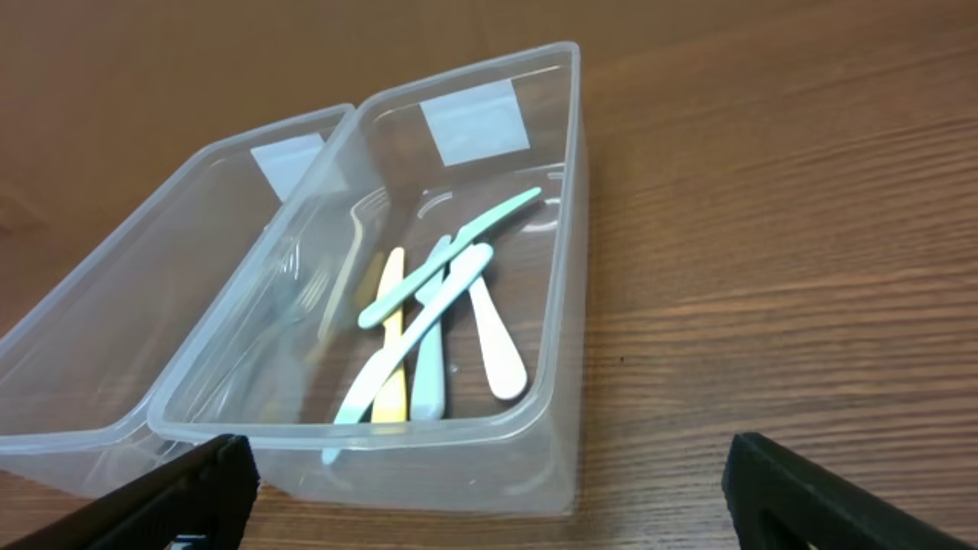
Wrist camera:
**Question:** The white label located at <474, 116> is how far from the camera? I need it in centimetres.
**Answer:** 42 centimetres from the camera.

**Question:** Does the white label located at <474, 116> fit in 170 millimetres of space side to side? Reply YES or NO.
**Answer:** YES

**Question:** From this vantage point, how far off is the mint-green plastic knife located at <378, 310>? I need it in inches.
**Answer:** The mint-green plastic knife located at <378, 310> sits about 14 inches away.

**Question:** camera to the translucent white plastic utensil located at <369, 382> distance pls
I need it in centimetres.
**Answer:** 31 centimetres, roughly.

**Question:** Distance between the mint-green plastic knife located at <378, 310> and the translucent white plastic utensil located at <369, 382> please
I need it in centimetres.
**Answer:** It's about 6 centimetres.

